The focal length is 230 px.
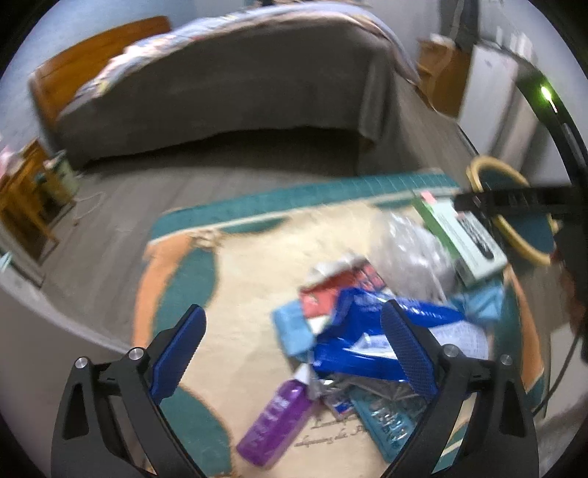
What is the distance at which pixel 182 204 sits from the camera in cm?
67.0

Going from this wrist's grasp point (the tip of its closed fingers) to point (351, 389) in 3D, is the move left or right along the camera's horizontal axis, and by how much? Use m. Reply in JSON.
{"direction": "right", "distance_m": 0.049}

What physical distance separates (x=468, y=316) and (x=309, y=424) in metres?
0.19

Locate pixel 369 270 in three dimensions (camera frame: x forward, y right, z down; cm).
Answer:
(23.0, 8.0, 2.9)

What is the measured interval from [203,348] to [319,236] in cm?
18.4

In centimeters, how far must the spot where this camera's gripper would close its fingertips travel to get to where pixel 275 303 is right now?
10.7

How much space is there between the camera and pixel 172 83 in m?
0.57

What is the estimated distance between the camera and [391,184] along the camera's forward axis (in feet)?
1.00

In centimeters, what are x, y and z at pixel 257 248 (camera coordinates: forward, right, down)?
(26.8, -4.4, 0.6)

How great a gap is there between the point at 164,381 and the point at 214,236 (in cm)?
22.9

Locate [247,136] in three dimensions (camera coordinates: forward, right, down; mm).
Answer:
(884, -202, -454)

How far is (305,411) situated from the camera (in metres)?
0.15

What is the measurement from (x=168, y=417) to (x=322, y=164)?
769mm

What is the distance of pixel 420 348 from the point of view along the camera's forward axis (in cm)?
7.0

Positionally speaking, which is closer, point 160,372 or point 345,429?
point 160,372

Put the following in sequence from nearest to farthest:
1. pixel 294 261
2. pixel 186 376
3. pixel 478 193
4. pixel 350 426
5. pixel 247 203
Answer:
pixel 478 193 < pixel 350 426 < pixel 186 376 < pixel 294 261 < pixel 247 203

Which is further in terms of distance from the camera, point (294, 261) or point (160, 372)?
point (294, 261)

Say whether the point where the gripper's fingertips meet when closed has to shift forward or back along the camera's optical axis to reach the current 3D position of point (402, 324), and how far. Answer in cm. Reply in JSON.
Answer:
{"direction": "back", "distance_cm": 4.3}

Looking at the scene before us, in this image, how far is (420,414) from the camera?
0.449 ft

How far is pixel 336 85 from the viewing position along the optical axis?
0.50 meters

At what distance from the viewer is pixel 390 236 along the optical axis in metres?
0.23

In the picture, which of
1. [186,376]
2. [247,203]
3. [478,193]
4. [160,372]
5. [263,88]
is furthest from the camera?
[263,88]

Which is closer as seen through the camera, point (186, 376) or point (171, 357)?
point (171, 357)

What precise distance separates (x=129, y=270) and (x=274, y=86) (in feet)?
2.25

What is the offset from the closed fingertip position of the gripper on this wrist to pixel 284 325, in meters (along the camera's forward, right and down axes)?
(0.052, -0.008, 0.035)

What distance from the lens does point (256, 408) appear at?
0.17 metres

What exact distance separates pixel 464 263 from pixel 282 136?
85.8 centimetres
